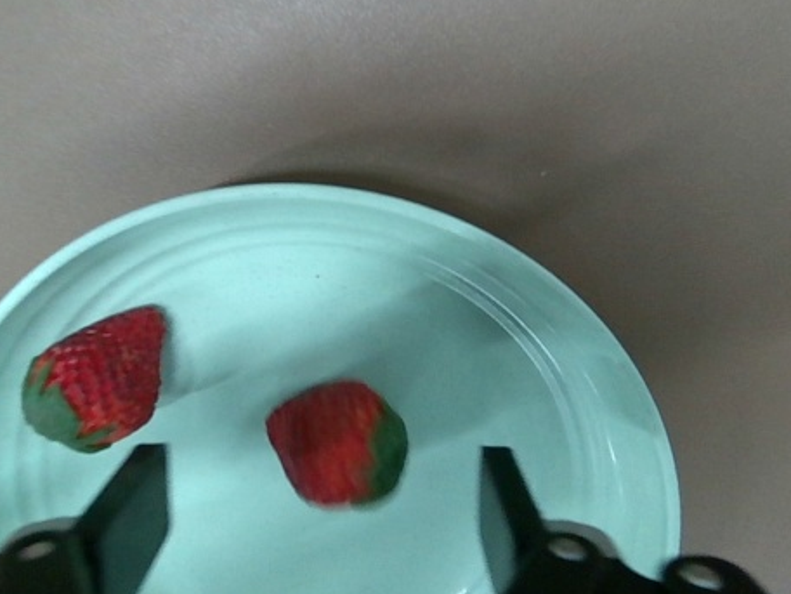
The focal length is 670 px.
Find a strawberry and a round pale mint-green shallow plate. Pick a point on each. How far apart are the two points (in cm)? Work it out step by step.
Strawberry: pixel (92, 384), depth ≈ 16.1 cm
Round pale mint-green shallow plate: pixel (294, 287), depth ≈ 18.1 cm
Gap across the image ≈ 5.1 cm
Depth gap = 18.1 − 16.1 = 2.0 cm
Straight-line distance = √(gap across the image² + depth gap²) = √(5.1² + 2.0²) = 5.5 cm
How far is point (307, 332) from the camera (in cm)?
18.4
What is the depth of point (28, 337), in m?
0.171
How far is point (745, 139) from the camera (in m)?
0.172
